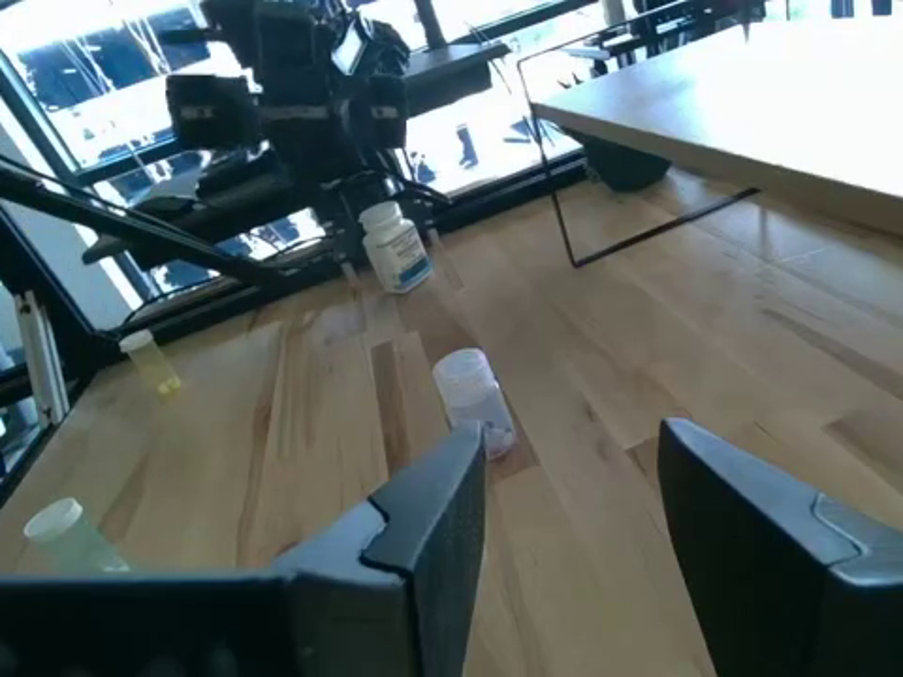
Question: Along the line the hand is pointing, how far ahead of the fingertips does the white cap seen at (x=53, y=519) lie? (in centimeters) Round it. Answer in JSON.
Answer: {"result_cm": 18}

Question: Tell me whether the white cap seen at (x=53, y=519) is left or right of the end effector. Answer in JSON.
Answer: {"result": "left"}

